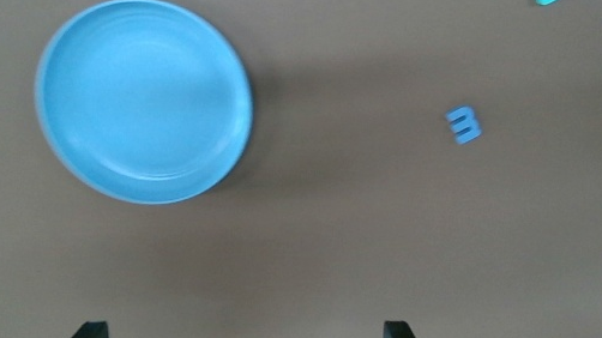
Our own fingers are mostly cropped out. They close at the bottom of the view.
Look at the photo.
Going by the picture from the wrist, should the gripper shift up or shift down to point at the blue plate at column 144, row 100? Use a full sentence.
To be aimed dead at the blue plate at column 144, row 100, I should move in my camera view up.

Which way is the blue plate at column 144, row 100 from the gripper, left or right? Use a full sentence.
To line up with the blue plate at column 144, row 100, the gripper must shift left.

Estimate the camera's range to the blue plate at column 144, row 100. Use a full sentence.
Measured from the camera, the blue plate at column 144, row 100 is 45.1 centimeters away.

